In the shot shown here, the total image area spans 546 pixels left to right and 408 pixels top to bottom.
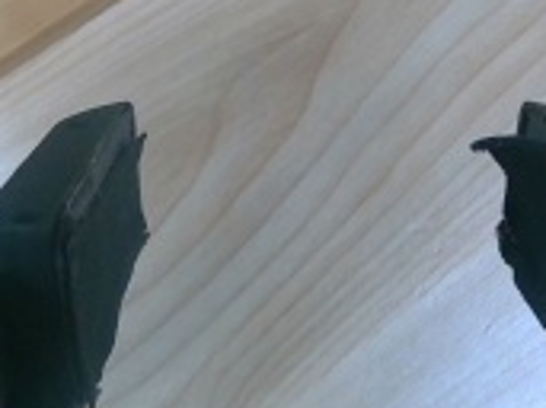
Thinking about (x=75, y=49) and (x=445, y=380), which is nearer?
(x=445, y=380)

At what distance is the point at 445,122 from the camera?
0.212 meters

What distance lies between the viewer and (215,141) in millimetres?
212

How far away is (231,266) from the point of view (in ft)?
0.669

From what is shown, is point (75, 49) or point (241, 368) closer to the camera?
point (241, 368)

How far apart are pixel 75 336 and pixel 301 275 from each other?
4.92 inches

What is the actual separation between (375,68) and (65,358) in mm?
157

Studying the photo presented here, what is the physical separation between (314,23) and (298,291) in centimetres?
8.5

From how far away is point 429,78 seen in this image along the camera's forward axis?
0.707ft

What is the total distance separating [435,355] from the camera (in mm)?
198

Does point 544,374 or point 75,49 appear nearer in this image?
point 544,374

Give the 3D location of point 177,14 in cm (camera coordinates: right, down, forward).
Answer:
(-3.1, -6.1, 22.1)

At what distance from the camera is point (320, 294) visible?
0.202 metres

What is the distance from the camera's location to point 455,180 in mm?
208

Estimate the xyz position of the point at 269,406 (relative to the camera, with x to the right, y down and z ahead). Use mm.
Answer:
(-1, 56, 196)

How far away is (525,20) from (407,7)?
0.038 meters

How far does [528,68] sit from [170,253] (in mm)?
125

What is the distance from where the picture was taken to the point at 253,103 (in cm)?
21.4

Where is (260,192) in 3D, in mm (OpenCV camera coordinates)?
(-4, -4, 208)

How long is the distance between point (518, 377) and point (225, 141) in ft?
0.358

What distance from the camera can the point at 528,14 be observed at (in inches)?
8.64
